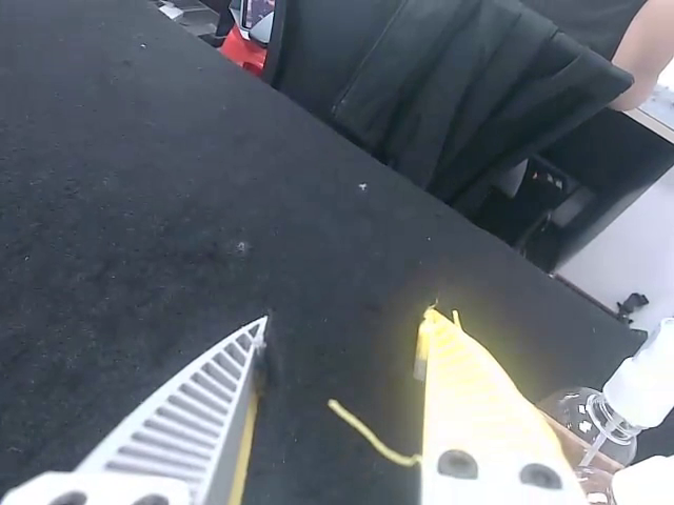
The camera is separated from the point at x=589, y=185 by 67.3 in.
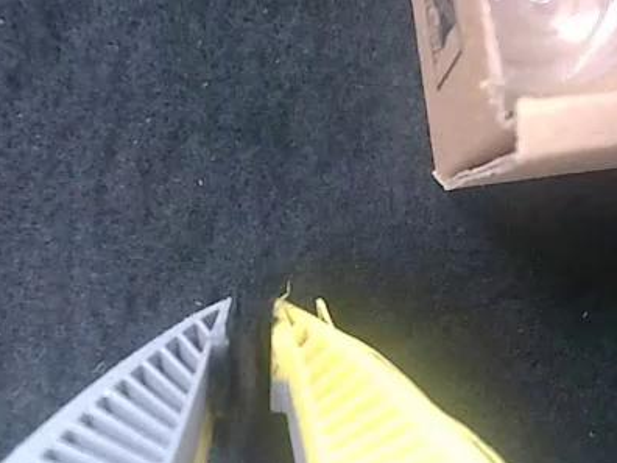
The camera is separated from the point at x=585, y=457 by 5.3 in.
